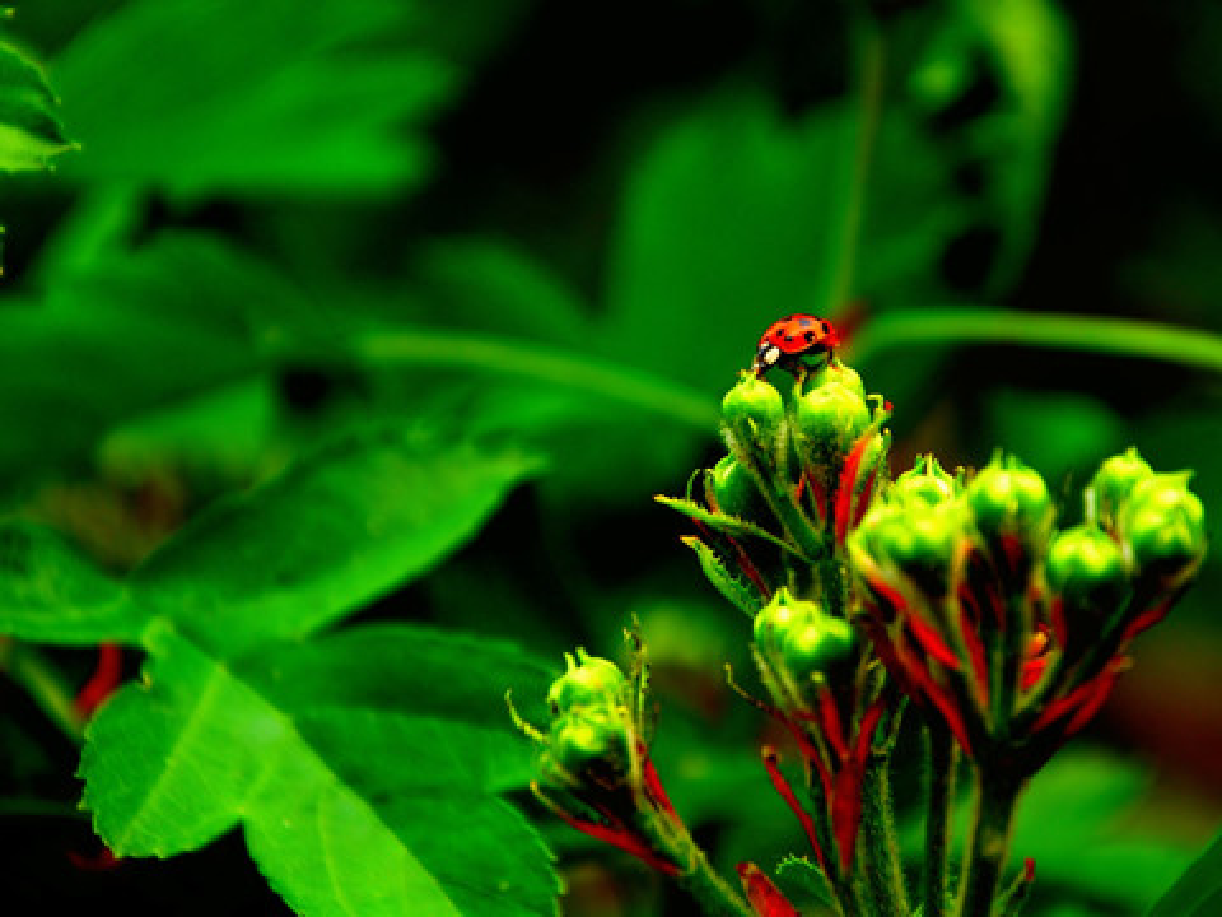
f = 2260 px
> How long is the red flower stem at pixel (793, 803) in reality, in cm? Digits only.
1.0
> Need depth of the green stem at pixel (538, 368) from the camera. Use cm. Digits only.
27.1
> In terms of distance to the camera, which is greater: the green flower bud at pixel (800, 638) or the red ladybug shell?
red ladybug shell
